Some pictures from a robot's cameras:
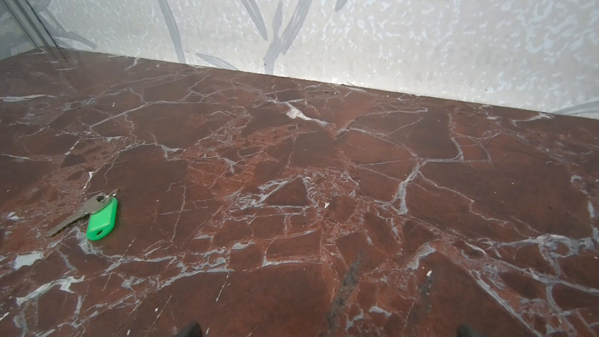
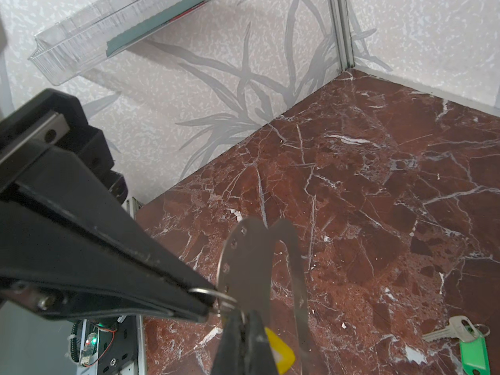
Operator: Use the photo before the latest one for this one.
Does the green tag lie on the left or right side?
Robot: left
